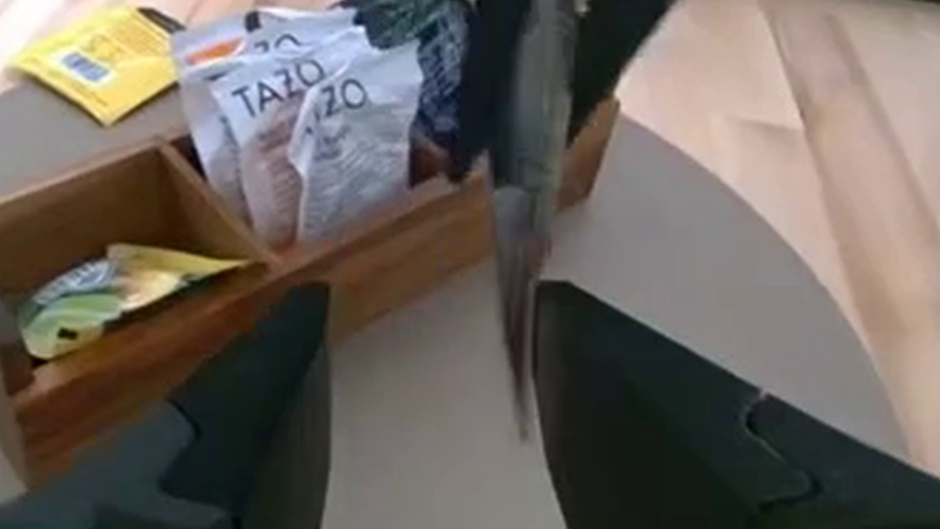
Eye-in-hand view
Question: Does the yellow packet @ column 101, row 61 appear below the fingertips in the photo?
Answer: No.

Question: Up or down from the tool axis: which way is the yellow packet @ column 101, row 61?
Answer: Down.

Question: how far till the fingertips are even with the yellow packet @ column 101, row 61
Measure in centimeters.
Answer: Approx. 31.4 centimeters.

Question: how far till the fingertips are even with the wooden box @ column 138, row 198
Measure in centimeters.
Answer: Approx. 19.4 centimeters.

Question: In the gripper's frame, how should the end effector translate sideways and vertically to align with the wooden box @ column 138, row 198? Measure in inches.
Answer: 3.3 inches left / 2.4 inches down.

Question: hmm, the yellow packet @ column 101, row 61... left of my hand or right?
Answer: Left.

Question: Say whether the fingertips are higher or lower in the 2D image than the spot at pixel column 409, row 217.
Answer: Lower.

